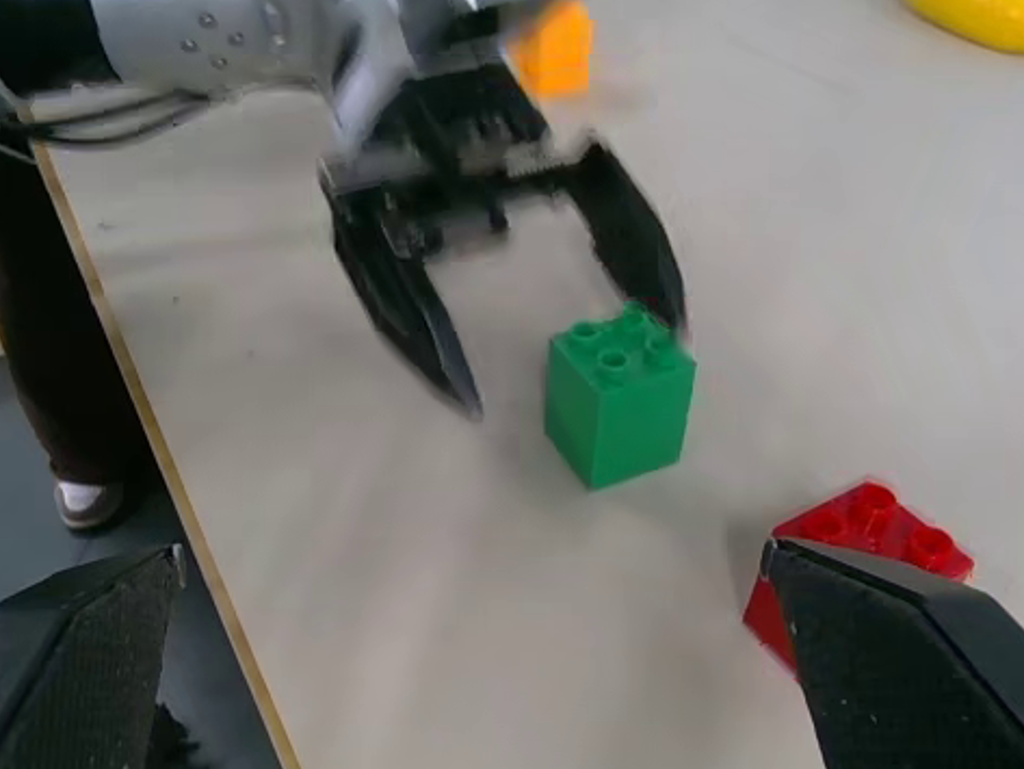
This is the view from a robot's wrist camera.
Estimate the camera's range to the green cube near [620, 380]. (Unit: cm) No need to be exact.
24 centimetres

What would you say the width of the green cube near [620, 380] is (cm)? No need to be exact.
5 centimetres

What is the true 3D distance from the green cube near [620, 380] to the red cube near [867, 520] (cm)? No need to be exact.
7 centimetres

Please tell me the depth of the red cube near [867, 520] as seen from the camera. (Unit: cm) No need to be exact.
20 centimetres

